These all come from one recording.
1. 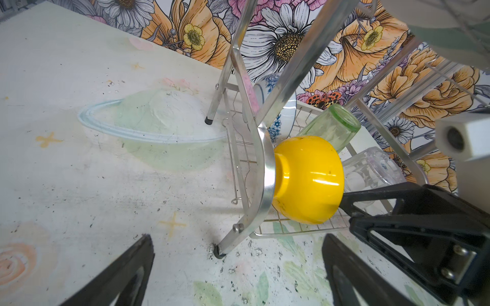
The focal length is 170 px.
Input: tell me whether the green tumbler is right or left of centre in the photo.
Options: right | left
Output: right
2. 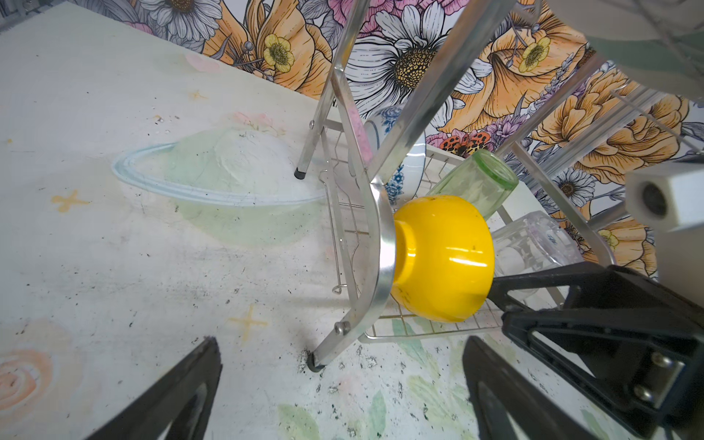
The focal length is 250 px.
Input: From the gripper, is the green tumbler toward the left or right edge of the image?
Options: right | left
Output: right
